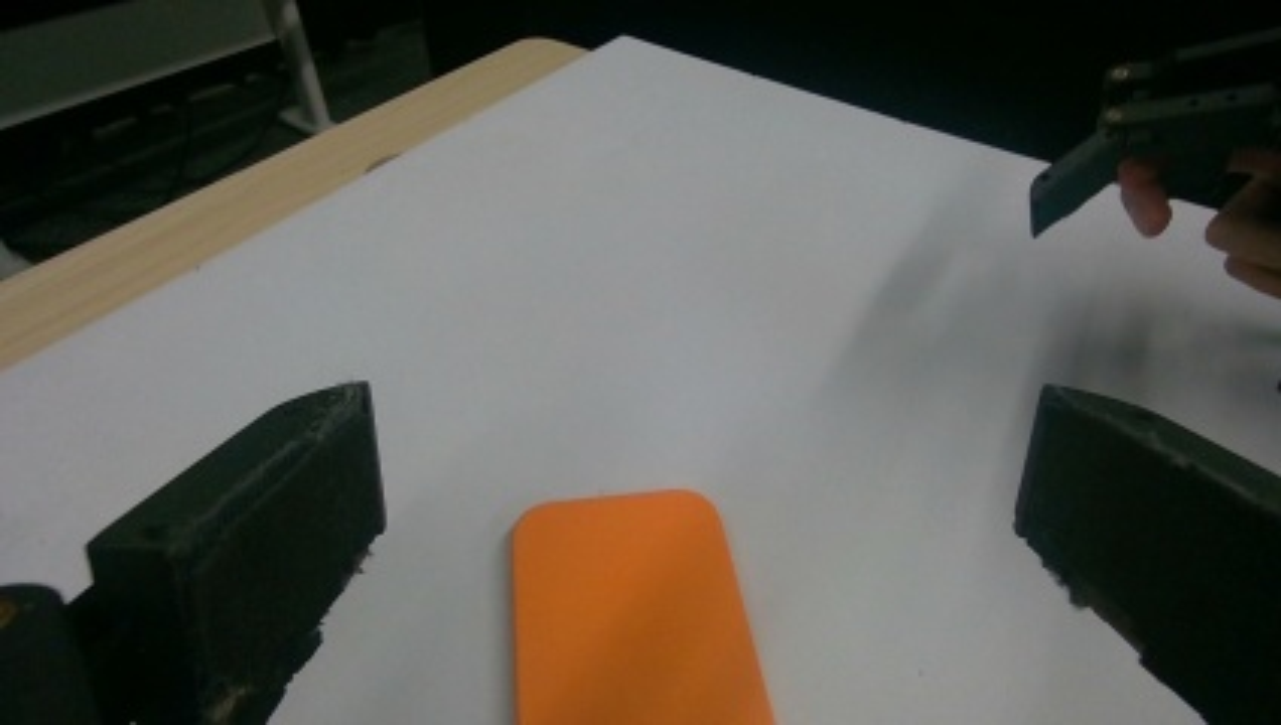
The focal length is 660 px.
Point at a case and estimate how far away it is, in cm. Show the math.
Pixel: (635, 614)
Edges: (512, 607), (744, 607)
Size in the image = 744 - 512 = 232 px
True size ≈ 7.5 cm
Depth = focal length × true size / size in the image = 660 × 7.5 / 232 = 21.3 cm
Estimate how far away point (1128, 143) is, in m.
0.243
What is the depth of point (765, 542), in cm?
24.5
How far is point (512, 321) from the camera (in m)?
0.317
